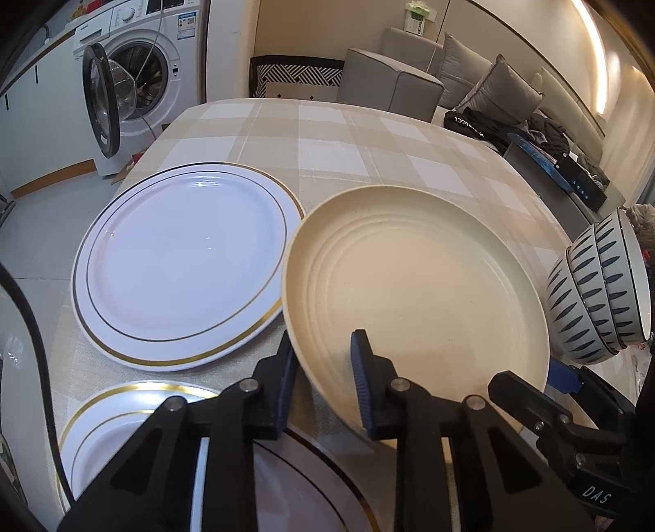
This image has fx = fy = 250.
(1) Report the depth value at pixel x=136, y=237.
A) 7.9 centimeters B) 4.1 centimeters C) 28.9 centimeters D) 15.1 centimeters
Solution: D) 15.1 centimeters
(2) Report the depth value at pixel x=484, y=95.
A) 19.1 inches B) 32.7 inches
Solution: B) 32.7 inches
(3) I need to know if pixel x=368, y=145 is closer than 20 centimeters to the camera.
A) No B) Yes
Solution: A) No
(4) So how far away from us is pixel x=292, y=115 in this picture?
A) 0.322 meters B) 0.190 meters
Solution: A) 0.322 meters
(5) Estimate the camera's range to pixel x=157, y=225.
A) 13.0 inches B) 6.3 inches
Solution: B) 6.3 inches
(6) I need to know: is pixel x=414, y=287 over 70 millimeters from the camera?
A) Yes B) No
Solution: A) Yes
